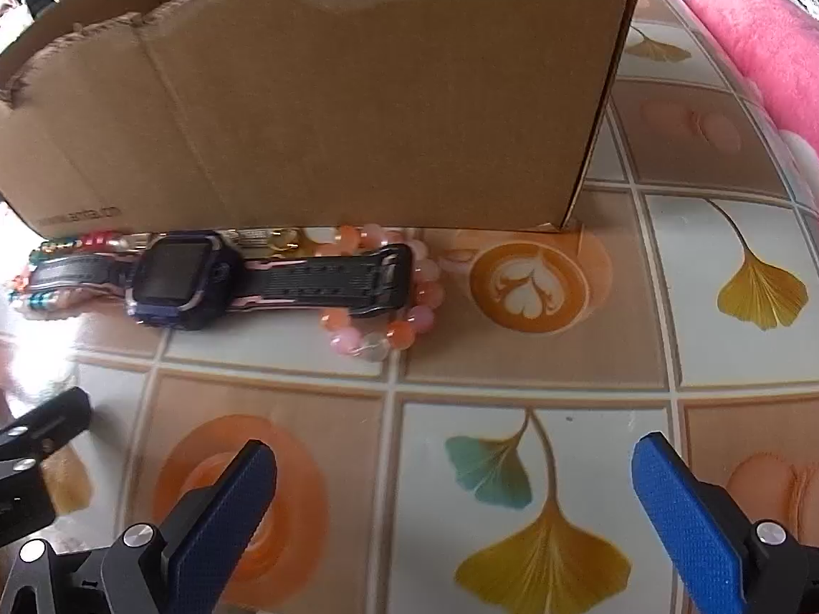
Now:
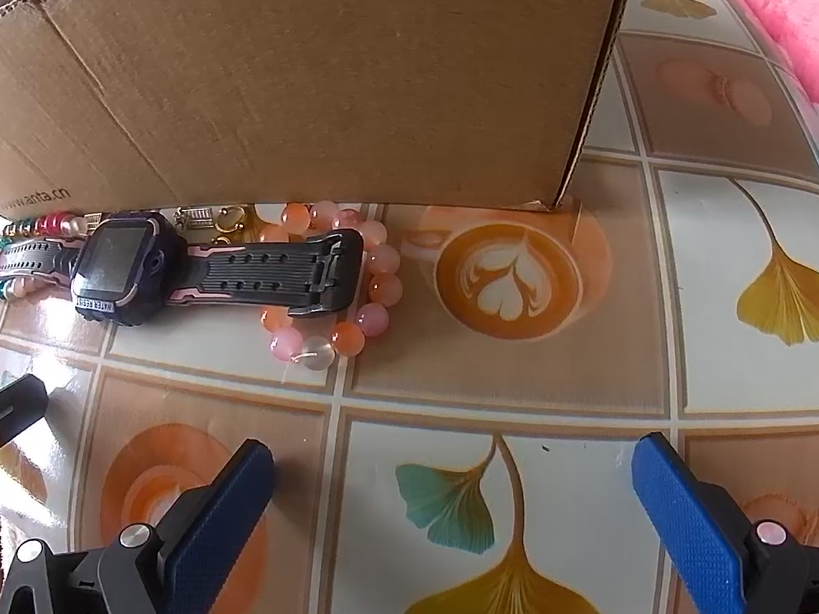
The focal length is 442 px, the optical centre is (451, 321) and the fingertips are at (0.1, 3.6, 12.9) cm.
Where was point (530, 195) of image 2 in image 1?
[542, 219]
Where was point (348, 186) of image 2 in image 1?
[394, 211]
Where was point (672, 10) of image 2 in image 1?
[652, 55]
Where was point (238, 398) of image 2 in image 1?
[299, 389]
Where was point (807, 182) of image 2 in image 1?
[774, 198]
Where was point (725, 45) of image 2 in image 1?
[699, 84]
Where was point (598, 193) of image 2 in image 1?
[596, 216]
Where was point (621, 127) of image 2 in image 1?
[613, 160]
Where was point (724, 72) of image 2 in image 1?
[699, 108]
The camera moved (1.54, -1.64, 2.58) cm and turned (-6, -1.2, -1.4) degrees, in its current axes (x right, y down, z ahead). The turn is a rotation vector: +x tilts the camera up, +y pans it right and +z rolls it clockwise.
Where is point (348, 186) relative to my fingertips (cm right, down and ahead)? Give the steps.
In image 1: (394, 211)
Lens distortion: small
Without the rotation = (394, 211) rotated by (6, 1.2, 1.4) degrees = (405, 159)
Parallax in x = 405 - 348 = 57 px
Pixels from centre = 405 - 451 = -46 px
Depth = (focal length * move right - pixels from centre * move ahead) / parallax = (442 * 1.54 - (-46) * 2.58) / 57 = (680.68 - (-118.68)) / 57 = 799.36 / 57 = 14.0 cm
Right of the camera ~ -3.4 cm
Down from the camera ~ -4.5 cm
Offset = (right, down, depth) - fingertips = (-3.4, -4.5, 14.0) - (0.1, 3.6, 12.9) = (-3.5, -8.1, 1.1) cm
If I closed now, would that point be between the fingertips? no
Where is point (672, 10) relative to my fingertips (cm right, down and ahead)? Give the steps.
In image 1: (652, 55)
Lens distortion: too large to triangulate
Estimated depth ~ 19.2 cm
Right of the camera ~ 13.3 cm
Down from the camera ~ -18.8 cm
Offset = (right, down, depth) - fingertips = (13.3, -18.8, 19.2) - (0.1, 3.6, 12.9) = (13.2, -22.4, 6.3) cm
If I closed now, would that point be between the fingertips? no
